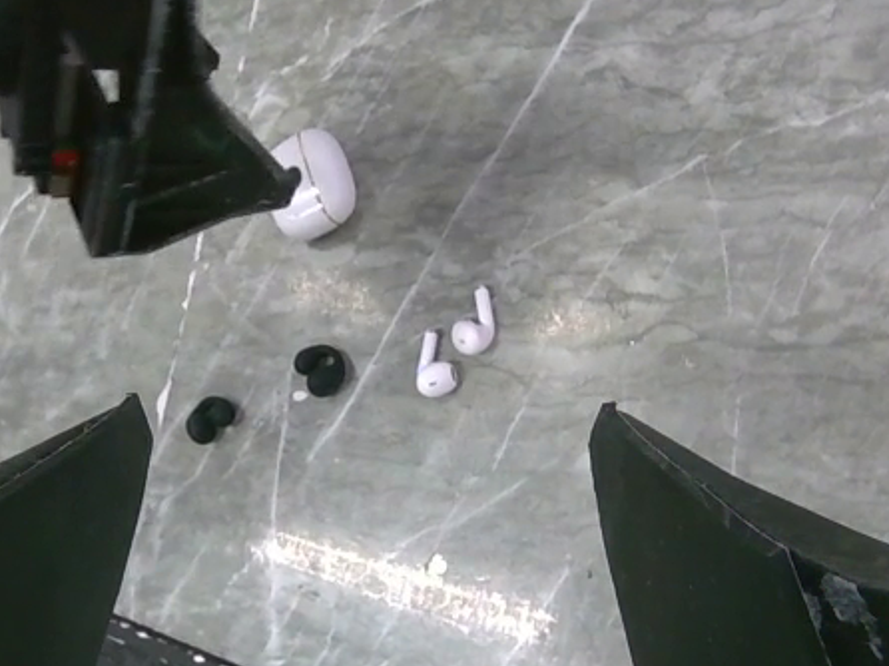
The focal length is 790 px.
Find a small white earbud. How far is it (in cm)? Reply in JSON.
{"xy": [473, 333], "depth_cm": 34.4}
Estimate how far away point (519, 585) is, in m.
0.328
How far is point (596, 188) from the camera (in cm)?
34.3
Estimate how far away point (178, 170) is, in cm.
26.2
